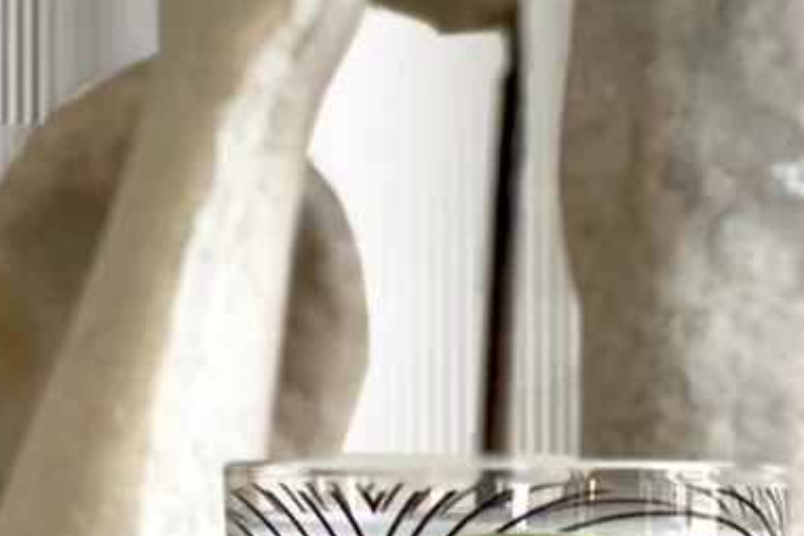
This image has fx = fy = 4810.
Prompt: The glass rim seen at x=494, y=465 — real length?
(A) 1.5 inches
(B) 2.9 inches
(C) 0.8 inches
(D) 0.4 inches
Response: B

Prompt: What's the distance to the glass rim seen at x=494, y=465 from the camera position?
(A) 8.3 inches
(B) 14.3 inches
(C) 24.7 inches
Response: C

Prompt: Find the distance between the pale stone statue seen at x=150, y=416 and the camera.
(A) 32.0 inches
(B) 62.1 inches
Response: A

